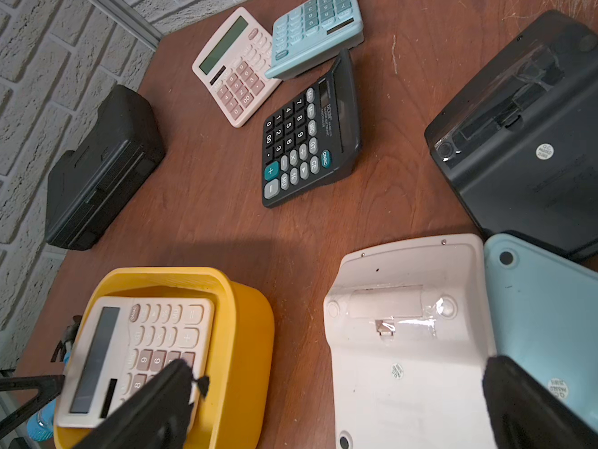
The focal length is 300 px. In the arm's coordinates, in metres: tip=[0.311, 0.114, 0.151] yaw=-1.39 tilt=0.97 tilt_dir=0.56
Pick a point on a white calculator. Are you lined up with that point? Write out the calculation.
White calculator: at (405, 358)
Going straight down, the gripper lands at: (428, 361)
Error right in the picture ≈ -0.015 m
Error up in the picture ≈ 0.001 m
Picture right, in the arm's axes = (cos(yaw), sin(yaw)) = (cos(-1.39), sin(-1.39)) = (0.180, -0.984)
Picture up, in the arm's axes = (-sin(yaw), cos(yaw)) = (0.984, 0.180)
Move = error right × picture right + error up × picture up = -0.015 × (0.180, -0.984) + 0.001 × (0.984, 0.180) = (-0.002, 0.015) m
Target = tip + move = (0.311, 0.114) + (-0.002, 0.015) = (0.309, 0.129) m
Length of the move = √((-0.002)² + 0.015²) = 0.015 m
Lined up (within 0.02 m)? 0.015 < 0.02, so yes
